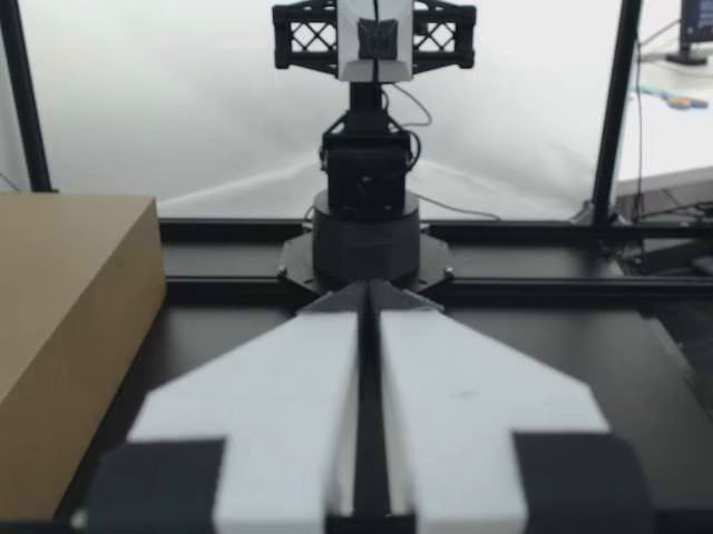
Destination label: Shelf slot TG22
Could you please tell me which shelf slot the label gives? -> Shelf slot TG22
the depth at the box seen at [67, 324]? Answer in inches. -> 20.7 inches
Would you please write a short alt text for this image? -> A gripper's view of a black robot arm across a dark work surface.
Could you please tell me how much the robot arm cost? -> I'm afraid the photo can't tell me its price.
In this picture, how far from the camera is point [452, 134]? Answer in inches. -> 40.0 inches
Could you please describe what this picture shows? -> A gripper with two white fingers with dark tips points across a black work surface toward a black robot arm mounted at the far side, with a brown box on the left and a pale, translucent backdrop behind.
